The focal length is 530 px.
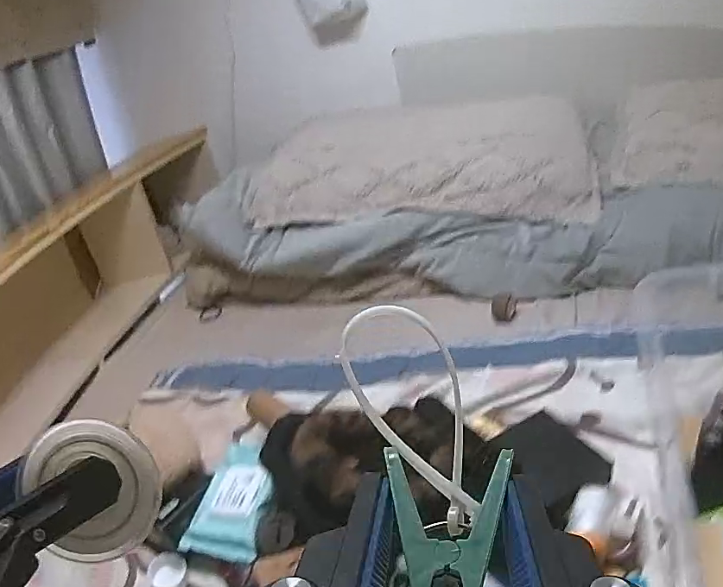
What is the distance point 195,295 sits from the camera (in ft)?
3.58

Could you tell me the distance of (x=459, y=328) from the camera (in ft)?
2.73

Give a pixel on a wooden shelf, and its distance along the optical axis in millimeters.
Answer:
[39,271], 1122 millimeters

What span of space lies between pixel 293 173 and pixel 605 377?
2.328 ft

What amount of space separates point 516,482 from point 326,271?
887 mm

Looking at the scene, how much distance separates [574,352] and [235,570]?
49.7 cm

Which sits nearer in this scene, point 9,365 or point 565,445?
point 565,445

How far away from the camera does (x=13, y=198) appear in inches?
43.83

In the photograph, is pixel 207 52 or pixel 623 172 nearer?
pixel 623 172

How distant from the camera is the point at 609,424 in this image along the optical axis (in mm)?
546

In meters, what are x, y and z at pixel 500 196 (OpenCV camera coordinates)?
(0.234, -0.170, 0.881)

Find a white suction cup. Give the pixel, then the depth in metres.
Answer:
[130,507], 0.168 metres

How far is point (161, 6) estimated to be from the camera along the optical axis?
1266 millimetres

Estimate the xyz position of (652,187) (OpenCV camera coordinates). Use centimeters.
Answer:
(49.3, -19.6, 80.9)

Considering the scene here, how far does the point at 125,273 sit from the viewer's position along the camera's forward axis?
129.2 cm

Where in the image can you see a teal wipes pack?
[237,508]

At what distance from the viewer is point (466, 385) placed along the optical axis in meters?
0.65

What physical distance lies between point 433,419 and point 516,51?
0.96 m

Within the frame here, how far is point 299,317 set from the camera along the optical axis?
1.00 metres

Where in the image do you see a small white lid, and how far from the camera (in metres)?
(168, 573), 0.520 metres

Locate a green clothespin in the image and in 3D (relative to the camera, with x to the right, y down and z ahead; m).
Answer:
(445, 560), at (0.016, 0.055, 0.099)

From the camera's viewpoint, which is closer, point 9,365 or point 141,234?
point 9,365
